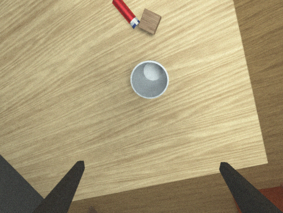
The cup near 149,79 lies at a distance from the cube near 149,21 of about 13.5 cm.
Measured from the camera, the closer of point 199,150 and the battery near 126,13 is the battery near 126,13.
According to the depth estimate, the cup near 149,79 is 39.1 cm from the camera.
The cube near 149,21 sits 30.6 cm from the camera.
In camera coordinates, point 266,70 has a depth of 108.3 cm.
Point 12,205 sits 60.3 cm from the camera.
